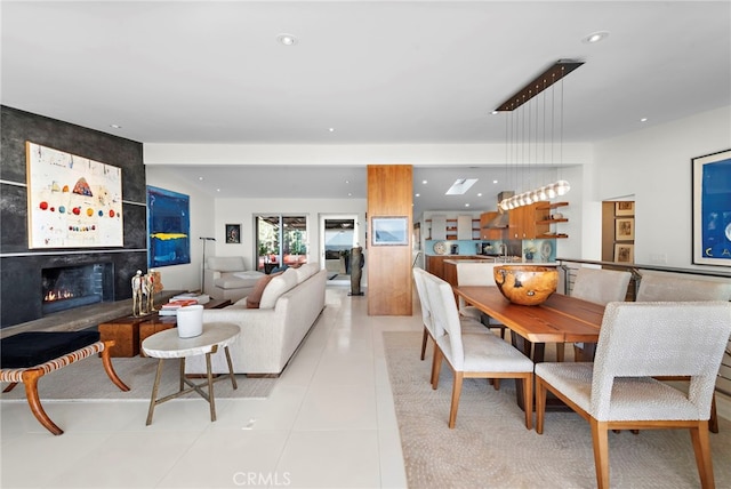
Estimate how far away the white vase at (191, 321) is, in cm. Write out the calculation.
Endpoints: (190, 305), (190, 338)
Physical span ≈ 22.5 cm
Span in pixels = 338 − 305 = 33 px
Focal length ≈ 310 px
Depth = focal length × physical span ÷ span in pixels = 310 × 22.5 ÷ 33 = 211.4 cm
